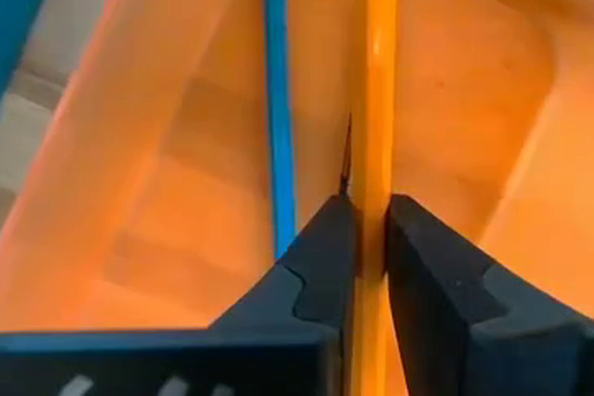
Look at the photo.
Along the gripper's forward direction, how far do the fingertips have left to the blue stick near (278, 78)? Close to 0.068m.
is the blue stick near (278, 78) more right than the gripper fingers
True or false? false
